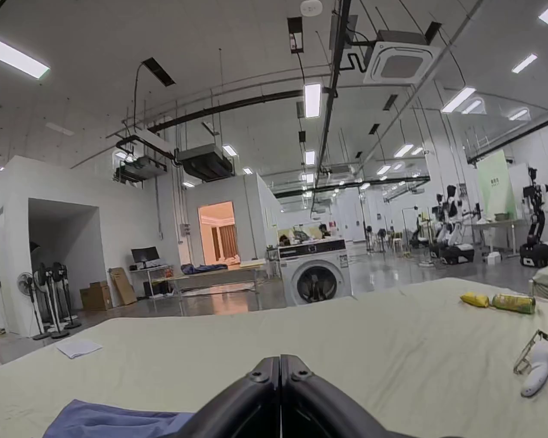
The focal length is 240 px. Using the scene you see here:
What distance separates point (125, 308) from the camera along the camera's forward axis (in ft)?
14.475

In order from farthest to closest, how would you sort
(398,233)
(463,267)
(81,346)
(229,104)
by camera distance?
(398,233), (229,104), (463,267), (81,346)

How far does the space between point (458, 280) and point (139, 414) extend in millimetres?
1366

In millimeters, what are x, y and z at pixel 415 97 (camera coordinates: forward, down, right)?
(5598, -3532, 3847)

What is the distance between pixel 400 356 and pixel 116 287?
5864mm

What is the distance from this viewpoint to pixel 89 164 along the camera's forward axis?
271.58 inches

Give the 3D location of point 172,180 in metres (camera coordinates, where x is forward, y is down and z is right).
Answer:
(6.788, -1.175, -2.944)

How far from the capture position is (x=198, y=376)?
517 mm

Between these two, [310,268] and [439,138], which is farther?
[439,138]

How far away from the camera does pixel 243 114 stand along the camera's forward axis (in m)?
7.700

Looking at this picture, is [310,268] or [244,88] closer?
[310,268]

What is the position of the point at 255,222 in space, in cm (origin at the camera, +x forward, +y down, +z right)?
(708.3, 10.7, -54.2)

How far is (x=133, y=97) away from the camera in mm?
5497

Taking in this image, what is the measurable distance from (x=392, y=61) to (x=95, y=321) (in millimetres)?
6413

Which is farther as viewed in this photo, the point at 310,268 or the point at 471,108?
the point at 471,108

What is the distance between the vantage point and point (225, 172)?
6970 millimetres

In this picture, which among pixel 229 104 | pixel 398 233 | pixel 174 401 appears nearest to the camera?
pixel 174 401

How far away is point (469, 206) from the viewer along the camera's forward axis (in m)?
5.553

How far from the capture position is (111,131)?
6524 mm

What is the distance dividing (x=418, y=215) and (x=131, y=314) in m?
8.362

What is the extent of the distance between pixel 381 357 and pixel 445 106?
6.177 meters

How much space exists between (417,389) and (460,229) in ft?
16.174

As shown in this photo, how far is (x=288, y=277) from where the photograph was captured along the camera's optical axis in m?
2.051
